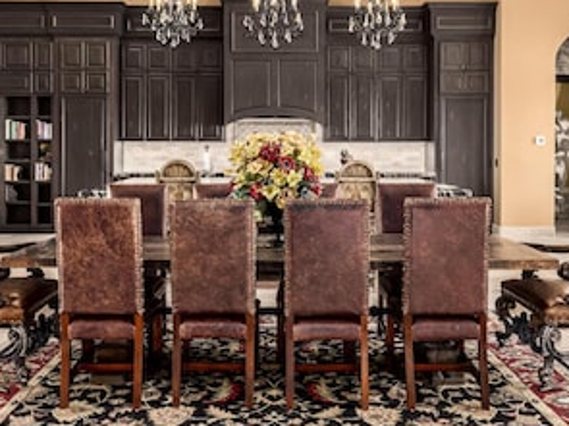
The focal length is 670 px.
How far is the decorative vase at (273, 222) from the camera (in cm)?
387.7
